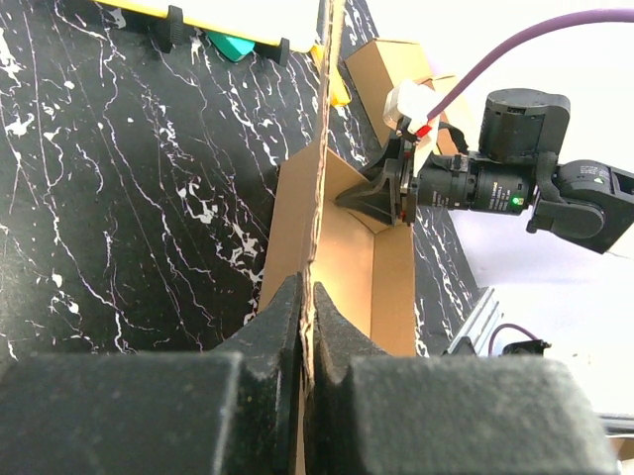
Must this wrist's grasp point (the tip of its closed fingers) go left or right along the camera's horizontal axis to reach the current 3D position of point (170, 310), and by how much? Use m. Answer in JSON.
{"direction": "left", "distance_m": 0.110}

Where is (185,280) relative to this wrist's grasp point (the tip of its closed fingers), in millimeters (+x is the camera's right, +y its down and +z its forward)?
(-103, 15, 178)

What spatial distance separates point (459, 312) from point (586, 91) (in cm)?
41.8

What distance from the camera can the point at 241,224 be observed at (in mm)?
386

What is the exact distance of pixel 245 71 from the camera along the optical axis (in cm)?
44.5

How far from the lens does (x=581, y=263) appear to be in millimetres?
702

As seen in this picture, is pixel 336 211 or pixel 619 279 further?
pixel 619 279

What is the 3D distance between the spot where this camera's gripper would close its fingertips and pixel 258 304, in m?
0.23

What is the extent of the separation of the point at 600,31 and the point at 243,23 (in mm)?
557

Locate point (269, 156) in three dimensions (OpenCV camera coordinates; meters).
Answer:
(-0.045, -0.094, 0.439)

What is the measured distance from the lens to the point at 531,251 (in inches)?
29.33

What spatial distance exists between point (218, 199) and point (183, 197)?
0.04 m

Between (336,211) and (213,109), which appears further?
(336,211)

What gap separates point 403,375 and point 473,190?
391mm

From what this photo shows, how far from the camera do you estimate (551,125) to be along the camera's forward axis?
1.083ft

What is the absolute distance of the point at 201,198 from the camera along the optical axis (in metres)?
0.36

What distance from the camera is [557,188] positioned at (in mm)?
351

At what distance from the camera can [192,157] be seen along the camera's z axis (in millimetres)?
364

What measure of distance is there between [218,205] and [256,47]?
0.22 m

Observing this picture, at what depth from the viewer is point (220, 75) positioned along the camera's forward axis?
416 millimetres

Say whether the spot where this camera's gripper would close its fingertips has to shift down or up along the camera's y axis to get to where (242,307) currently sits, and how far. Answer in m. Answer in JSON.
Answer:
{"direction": "down", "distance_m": 0.044}

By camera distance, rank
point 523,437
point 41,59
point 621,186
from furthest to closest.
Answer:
1. point 621,186
2. point 41,59
3. point 523,437

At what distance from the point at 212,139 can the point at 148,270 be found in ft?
0.50

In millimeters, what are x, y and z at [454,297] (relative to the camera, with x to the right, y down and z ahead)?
(256, 102, 686)

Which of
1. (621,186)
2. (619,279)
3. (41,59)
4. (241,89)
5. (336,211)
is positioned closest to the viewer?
(41,59)

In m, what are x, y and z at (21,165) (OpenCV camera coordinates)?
(-0.197, -0.051, 0.262)

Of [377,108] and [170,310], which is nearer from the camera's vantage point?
[170,310]
